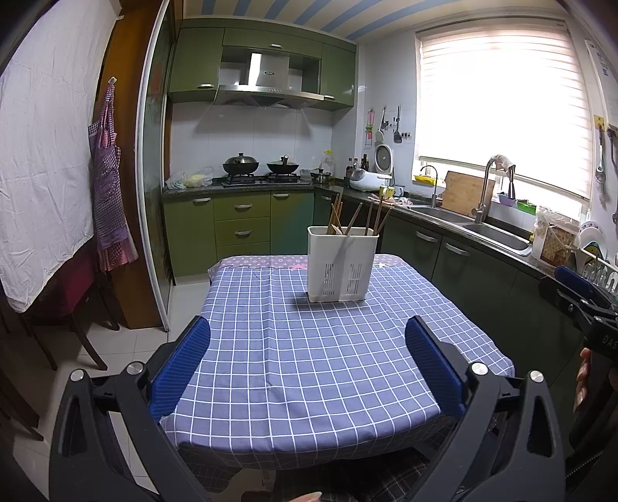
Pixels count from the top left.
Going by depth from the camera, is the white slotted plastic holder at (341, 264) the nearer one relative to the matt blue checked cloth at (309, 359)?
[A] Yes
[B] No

B

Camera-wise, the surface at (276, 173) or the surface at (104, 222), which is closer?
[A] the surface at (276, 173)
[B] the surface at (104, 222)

B

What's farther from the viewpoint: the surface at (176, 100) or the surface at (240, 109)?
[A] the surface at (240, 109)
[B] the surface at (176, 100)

A

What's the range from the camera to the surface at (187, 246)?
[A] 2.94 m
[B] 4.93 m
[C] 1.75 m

C

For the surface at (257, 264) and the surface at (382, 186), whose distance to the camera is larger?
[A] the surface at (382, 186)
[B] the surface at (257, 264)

A

